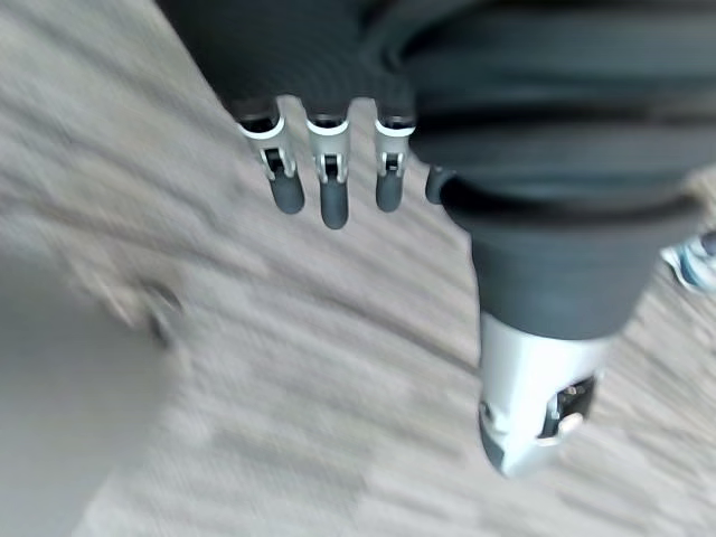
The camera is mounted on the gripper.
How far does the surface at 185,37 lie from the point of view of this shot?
8.9 cm
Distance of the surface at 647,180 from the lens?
7.9 cm
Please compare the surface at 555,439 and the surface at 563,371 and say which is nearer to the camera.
The surface at 563,371
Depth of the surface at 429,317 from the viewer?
64.8 cm
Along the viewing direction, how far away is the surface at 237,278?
50.9 cm
